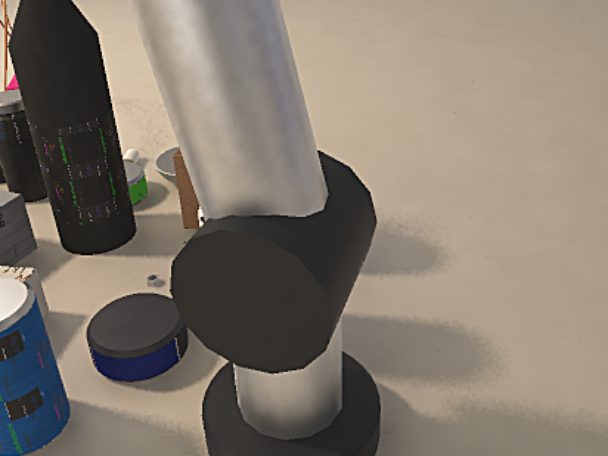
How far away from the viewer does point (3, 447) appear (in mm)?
450

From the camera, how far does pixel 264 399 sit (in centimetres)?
41.0

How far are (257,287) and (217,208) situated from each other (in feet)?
0.16

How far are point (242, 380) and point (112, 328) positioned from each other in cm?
16.7

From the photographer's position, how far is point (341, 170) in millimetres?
398

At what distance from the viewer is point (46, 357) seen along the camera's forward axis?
446 mm

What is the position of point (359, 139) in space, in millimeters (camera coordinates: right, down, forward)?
(83, -134, 936)

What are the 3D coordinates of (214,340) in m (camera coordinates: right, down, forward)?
(-0.054, 0.067, 0.372)

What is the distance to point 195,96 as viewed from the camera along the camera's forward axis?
1.011 feet

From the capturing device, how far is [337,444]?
0.42 meters

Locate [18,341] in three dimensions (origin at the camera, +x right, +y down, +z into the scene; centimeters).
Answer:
(-19.4, 7.7, 41.6)

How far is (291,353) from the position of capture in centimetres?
35.7

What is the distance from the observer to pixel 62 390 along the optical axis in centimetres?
47.6

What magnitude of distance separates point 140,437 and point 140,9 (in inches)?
12.72

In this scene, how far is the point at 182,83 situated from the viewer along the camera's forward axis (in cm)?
30.7
